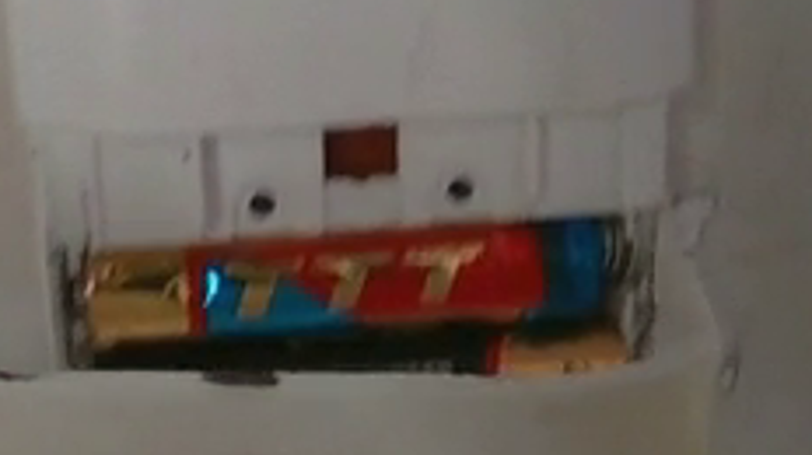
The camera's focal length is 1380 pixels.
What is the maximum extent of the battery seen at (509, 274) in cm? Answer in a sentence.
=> I make the battery seen at (509, 274) about 4.5 cm.
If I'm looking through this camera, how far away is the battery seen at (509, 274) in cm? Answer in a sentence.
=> The camera is 11.1 cm from the battery seen at (509, 274).
